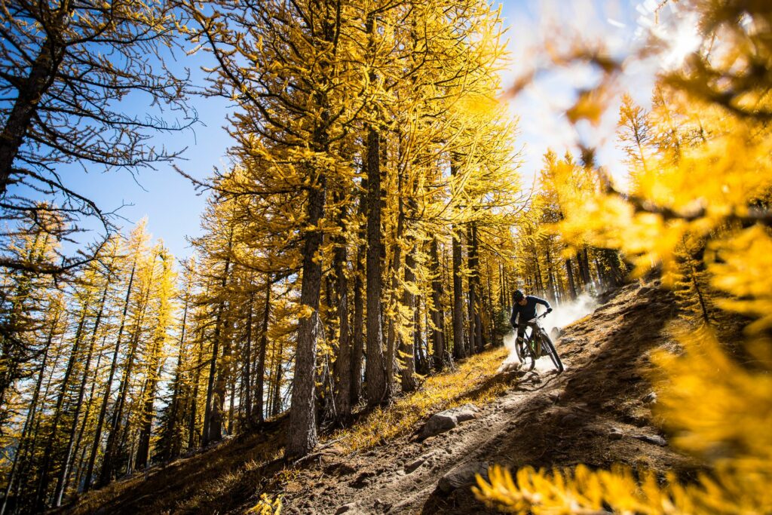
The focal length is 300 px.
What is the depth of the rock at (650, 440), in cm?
285.9
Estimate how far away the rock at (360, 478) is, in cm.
428.5
